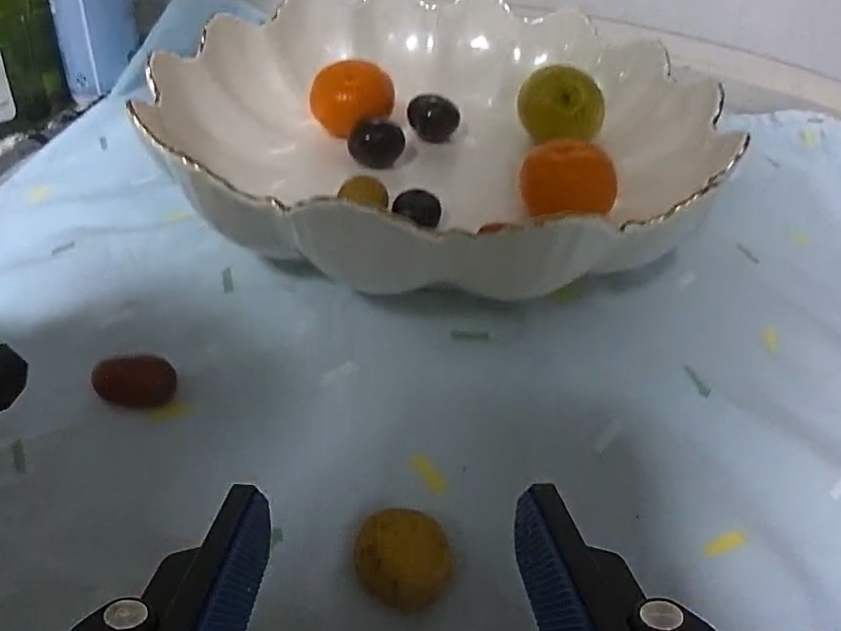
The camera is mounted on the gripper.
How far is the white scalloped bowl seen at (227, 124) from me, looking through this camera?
Its depth is about 30 cm.
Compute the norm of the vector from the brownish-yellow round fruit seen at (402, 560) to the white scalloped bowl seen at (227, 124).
Estimated: 24 cm.
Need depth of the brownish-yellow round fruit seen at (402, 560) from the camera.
Close to 15 cm.
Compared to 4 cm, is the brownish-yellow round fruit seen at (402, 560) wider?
no
